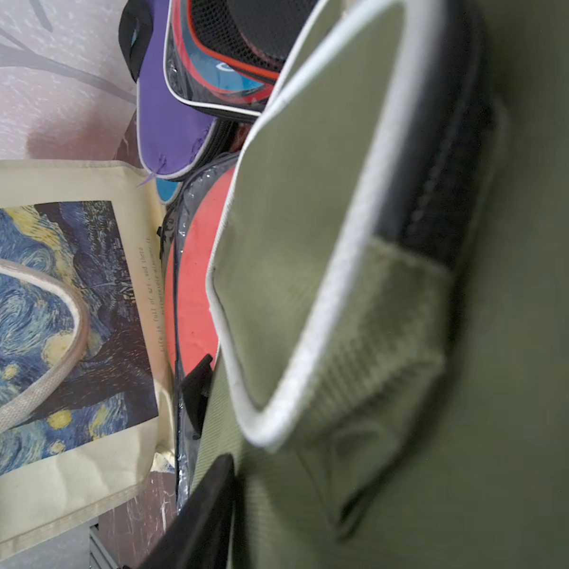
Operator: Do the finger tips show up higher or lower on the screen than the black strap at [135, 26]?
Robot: lower
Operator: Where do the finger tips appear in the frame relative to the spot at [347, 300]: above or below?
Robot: below
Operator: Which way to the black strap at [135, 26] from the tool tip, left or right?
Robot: left
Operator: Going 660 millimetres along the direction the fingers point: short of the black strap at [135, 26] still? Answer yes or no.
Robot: no
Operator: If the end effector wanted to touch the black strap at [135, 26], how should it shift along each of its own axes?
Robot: left 167 millimetres, then up 161 millimetres, then forward 325 millimetres
